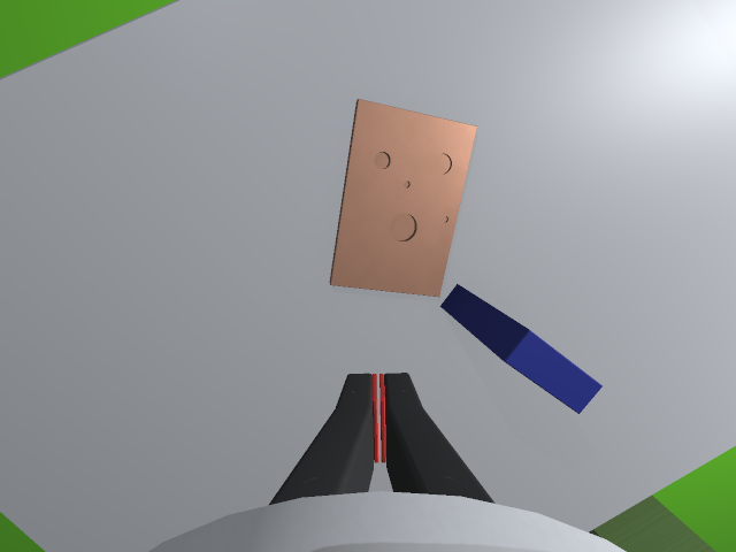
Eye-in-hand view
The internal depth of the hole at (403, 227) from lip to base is 8 millimeters.
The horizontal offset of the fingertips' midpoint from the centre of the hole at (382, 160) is 107 millimeters.
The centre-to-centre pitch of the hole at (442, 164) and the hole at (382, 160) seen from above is 63 millimeters.
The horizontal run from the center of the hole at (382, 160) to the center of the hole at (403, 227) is 71 millimeters.
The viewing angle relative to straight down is 19°.
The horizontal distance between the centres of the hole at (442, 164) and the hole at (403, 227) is 75 millimeters.
